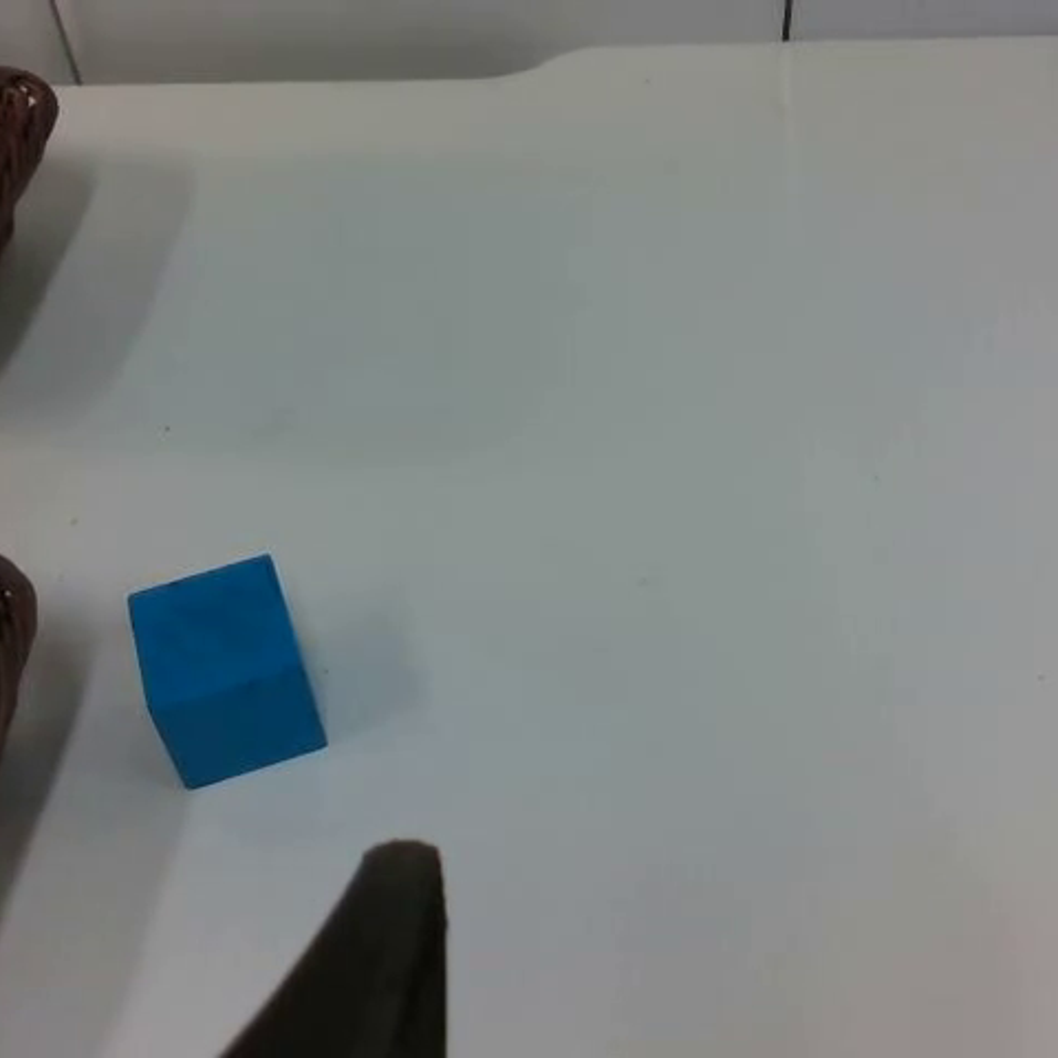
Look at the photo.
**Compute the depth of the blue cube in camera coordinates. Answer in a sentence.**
The camera's distance to the blue cube comes out to 418 mm.

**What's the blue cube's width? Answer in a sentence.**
To fit around the blue cube, the fingers should spread 48 mm.

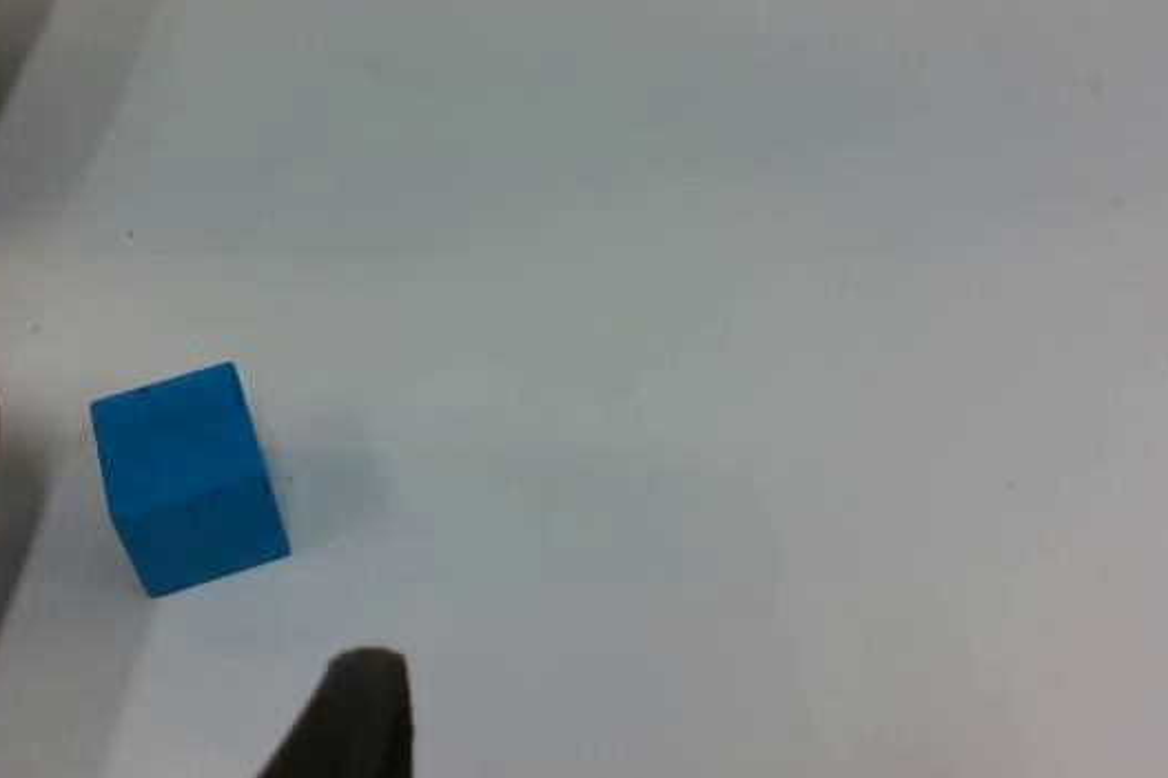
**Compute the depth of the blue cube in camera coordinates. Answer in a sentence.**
The camera's distance to the blue cube comes out to 418 mm.

